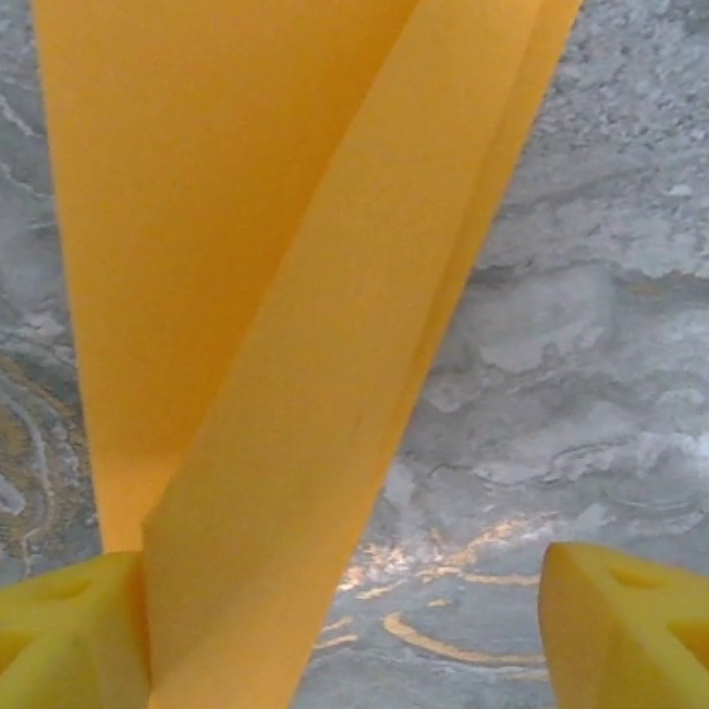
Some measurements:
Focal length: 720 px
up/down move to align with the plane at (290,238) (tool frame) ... up by 3.4 cm
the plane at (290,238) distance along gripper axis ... 3.7 cm
